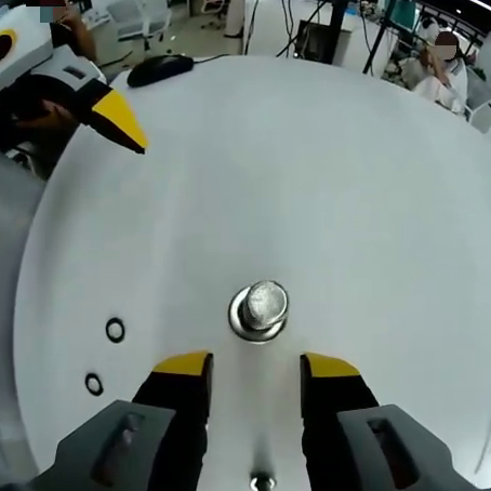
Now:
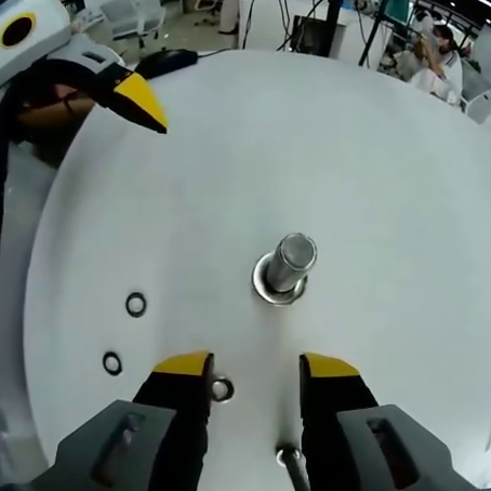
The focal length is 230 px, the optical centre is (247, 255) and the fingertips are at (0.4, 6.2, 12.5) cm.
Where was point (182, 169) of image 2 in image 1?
[168, 188]
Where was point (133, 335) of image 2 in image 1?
[113, 359]
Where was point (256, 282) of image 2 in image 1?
[234, 318]
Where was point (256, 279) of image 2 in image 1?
[234, 315]
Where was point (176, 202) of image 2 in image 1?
[160, 224]
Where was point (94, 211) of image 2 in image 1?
[80, 229]
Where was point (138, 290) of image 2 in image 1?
[118, 316]
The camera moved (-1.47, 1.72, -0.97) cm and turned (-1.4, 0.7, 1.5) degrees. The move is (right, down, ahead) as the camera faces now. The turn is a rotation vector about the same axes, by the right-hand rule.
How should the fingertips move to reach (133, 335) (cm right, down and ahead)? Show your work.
Same point in image 1: (113, 359)
Lens distortion: too large to triangulate
Depth by eye: about 14.6 cm
Right of the camera: about -8.3 cm
Down from the camera: about 5.9 cm
From the fingertips = (right, down, depth) - fingertips = (-8.3, 5.9, 14.6) - (0.4, 6.2, 12.5) = (-8.7, -0.3, 2.1) cm
Would closing now pinch that exact spot? no
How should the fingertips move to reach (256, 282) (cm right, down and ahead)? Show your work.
Same point in image 1: (234, 318)
Lens distortion: small
Without the rotation = (234, 318) rotated by (1.4, -0.7, -1.5) degrees = (233, 312)
Disparity in y = 312 - 282 = 30 px
Pixels from centre = 312 - 255 = 57 px
Depth = (focal length * move down - pixels from centre * move ahead) / disparity = (230 * 1.72 - 57 * (-0.97)) / 30 = (395.6 - (-55.29)) / 30 = 450.89 / 30 = 15.0 cm
Right of the camera = (x - centre x) * depth / focal length = (256 - 247) * 15.0 / 230 = 0.6 cm
Down from the camera = (y - centre y) * depth / focal length = (282 - 255) * 15.0 / 230 = 1.8 cm
From the fingertips = (right, down, depth) - fingertips = (0.6, 1.8, 15.0) - (0.4, 6.2, 12.5) = (0.2, -4.4, 2.5) cm
Would closing now pinch that exact spot? no
